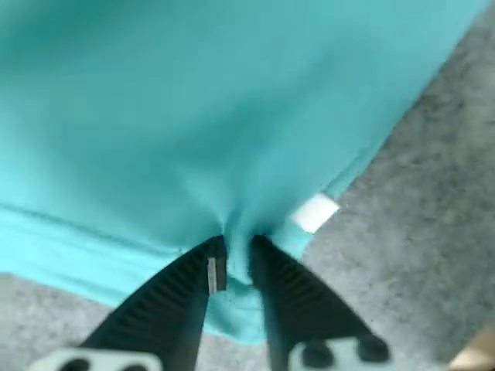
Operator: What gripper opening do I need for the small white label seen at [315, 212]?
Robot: approx. 1.6 cm
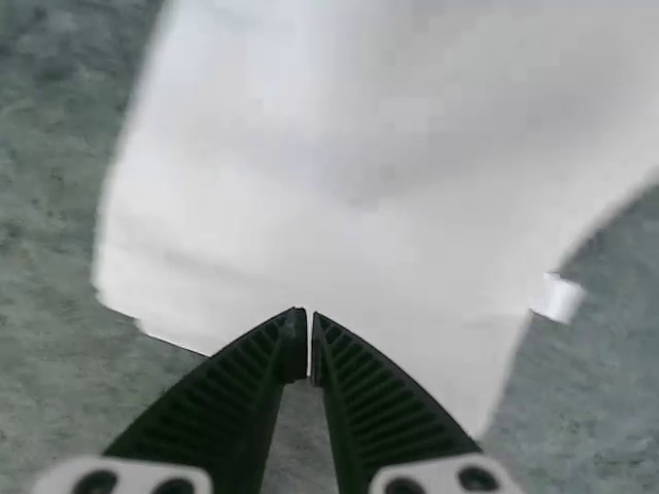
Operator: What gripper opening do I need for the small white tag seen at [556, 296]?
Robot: approx. 1.6 cm
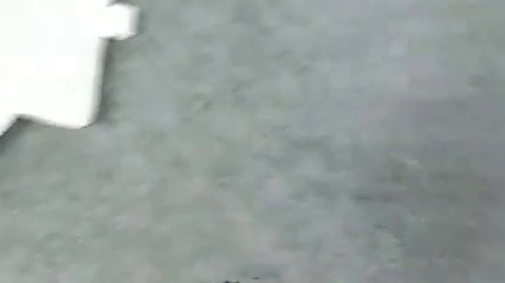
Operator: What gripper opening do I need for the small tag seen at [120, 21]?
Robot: approx. 1.9 cm
